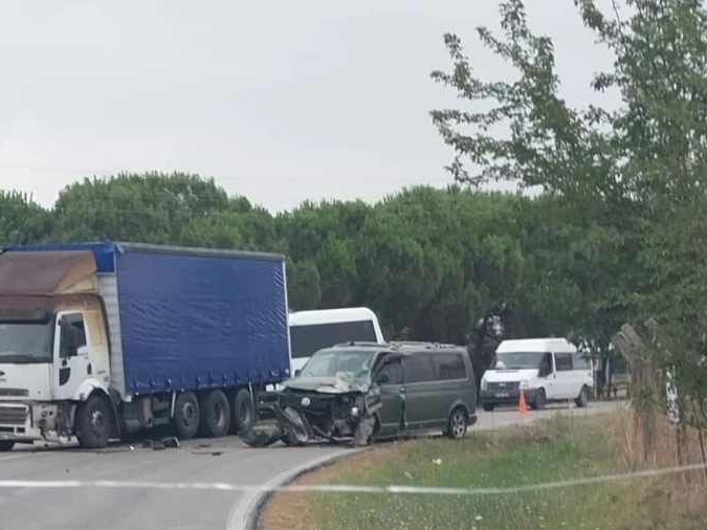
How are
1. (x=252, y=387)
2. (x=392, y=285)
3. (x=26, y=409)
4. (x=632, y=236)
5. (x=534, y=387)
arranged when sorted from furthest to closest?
1. (x=392, y=285)
2. (x=534, y=387)
3. (x=252, y=387)
4. (x=26, y=409)
5. (x=632, y=236)

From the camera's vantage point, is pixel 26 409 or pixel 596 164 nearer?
pixel 596 164

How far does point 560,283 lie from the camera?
1435 centimetres

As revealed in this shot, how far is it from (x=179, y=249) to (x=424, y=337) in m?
35.3

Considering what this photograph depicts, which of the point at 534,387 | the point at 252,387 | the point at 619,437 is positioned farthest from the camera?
the point at 534,387

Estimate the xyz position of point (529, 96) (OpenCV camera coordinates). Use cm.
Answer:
(163, -156, 1400)

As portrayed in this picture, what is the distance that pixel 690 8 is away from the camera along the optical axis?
501 inches

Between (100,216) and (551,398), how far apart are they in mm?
21274

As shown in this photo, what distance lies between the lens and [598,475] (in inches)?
765

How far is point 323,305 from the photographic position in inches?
2372

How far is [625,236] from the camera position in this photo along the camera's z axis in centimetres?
1326

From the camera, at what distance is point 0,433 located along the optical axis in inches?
1106

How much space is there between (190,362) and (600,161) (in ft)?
63.4

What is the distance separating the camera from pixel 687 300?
12630mm

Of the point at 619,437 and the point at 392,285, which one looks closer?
the point at 619,437

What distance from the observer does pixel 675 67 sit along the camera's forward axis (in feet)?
42.6

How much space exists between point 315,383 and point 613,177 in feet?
51.7

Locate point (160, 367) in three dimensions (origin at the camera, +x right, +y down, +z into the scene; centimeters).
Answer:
(-389, 206, 3049)

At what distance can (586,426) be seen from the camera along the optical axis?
29.2 meters

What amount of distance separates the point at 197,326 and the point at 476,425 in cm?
801

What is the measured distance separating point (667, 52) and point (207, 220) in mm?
49863

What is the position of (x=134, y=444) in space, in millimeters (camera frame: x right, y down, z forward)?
(-4441, 3644, 30680)

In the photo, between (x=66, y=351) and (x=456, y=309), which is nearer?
(x=66, y=351)
